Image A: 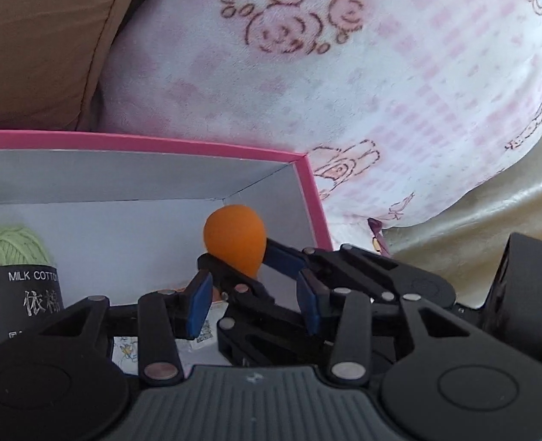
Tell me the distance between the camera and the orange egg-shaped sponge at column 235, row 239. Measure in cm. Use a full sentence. The range from the camera to the orange egg-shaped sponge at column 235, row 239 is 18.9 centimeters.
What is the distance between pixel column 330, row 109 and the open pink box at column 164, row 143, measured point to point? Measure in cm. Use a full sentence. distance from pixel column 330, row 109 to the open pink box at column 164, row 143 is roughly 11.5 centimeters
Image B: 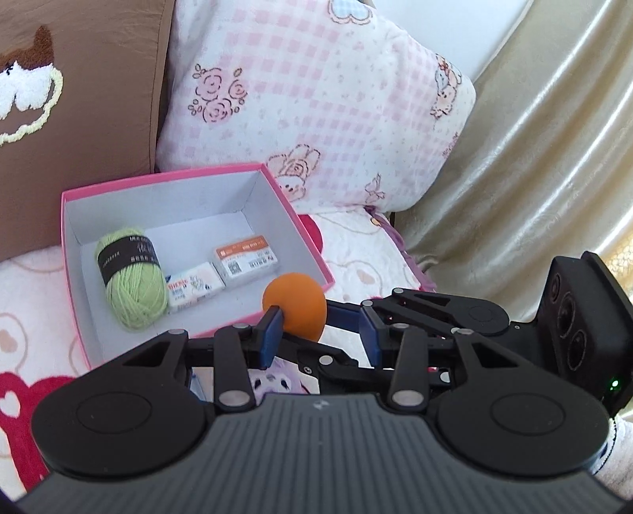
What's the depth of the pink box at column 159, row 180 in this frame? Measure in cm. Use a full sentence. From the viewpoint of this photo, the pink box at column 159, row 180 is 32.2 centimeters away.
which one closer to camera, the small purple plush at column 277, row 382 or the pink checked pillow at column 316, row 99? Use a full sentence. In the comparison between the small purple plush at column 277, row 382 and the pink checked pillow at column 316, row 99, the closer to the camera is the small purple plush.
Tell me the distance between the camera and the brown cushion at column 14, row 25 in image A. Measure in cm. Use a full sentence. Judging by eye, the brown cushion at column 14, row 25 in image A is 7.5 centimeters from the camera.
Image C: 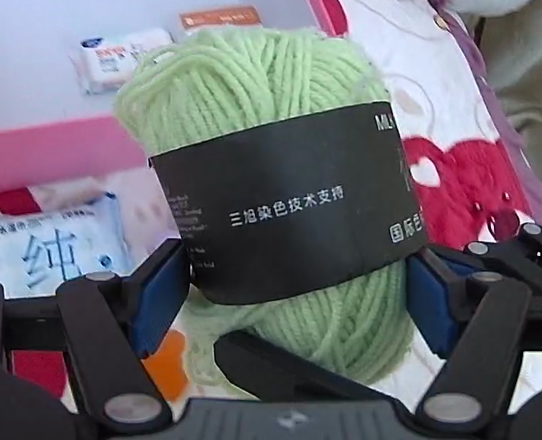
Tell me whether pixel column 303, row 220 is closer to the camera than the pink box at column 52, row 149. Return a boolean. True
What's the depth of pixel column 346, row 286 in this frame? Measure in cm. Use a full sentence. Seen from the camera, pixel column 346, row 286 lies at a depth of 13.3 centimeters.
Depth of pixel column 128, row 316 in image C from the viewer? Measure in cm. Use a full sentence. The camera sees pixel column 128, row 316 in image C at a depth of 10.5 centimeters.
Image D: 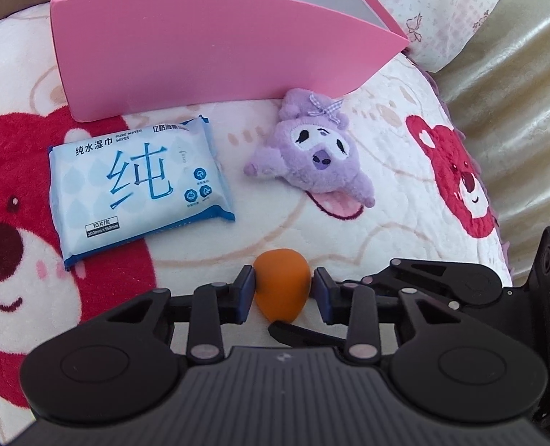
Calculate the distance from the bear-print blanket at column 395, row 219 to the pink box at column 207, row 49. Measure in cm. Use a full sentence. A straight line from the bear-print blanket at column 395, row 219 to the pink box at column 207, row 49 would be 23.0 centimeters long.
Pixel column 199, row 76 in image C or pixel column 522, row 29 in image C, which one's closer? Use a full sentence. Between pixel column 199, row 76 in image C and pixel column 522, row 29 in image C, the nearer to the camera turns out to be pixel column 199, row 76 in image C.
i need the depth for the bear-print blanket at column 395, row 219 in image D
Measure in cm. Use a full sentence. The bear-print blanket at column 395, row 219 in image D lies at roughly 25.7 centimeters from the camera.
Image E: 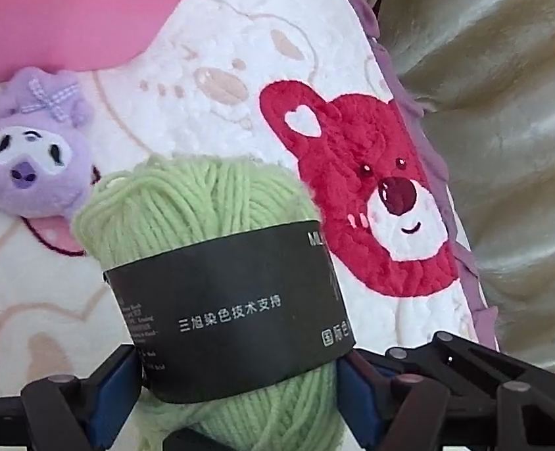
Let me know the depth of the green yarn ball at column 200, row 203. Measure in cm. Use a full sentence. Seen from the camera, the green yarn ball at column 200, row 203 lies at a depth of 13.3 centimeters.
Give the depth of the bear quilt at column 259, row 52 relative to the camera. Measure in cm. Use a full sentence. The camera sees the bear quilt at column 259, row 52 at a depth of 42.2 centimeters.
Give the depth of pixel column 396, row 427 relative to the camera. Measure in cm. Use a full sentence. Pixel column 396, row 427 sits 8.3 centimeters from the camera.
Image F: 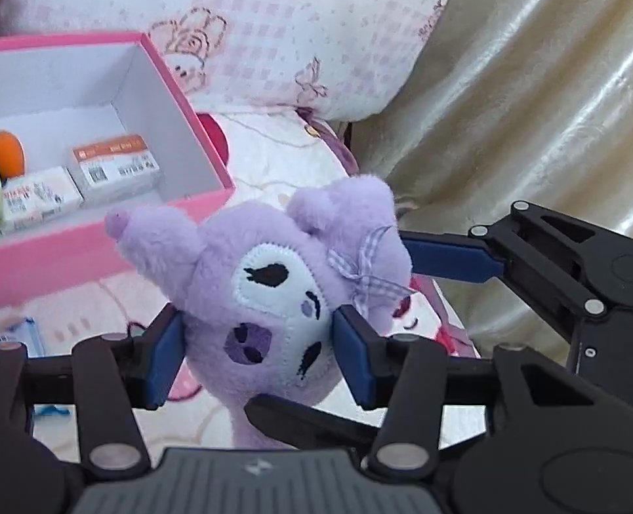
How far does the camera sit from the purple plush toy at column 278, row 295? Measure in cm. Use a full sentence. From the lens, the purple plush toy at column 278, row 295 is about 14.9 centimeters away.
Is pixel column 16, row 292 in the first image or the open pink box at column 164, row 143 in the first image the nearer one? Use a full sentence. Between the open pink box at column 164, row 143 in the first image and pixel column 16, row 292 in the first image, the nearer to the camera turns out to be pixel column 16, row 292 in the first image.
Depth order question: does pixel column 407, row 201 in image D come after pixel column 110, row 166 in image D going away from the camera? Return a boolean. True
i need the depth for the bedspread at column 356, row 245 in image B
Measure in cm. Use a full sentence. The estimated depth of the bedspread at column 356, row 245 in image B from the camera is 56.5 centimeters.
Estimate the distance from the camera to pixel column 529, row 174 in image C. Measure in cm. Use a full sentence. Judging by eye, pixel column 529, row 174 in image C is 62.3 centimeters from the camera.
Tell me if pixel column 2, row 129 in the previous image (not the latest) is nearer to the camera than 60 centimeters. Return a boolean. True
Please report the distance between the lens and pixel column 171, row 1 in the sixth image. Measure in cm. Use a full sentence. Along the camera's viewing axis, pixel column 171, row 1 in the sixth image is 42.9 centimeters out.
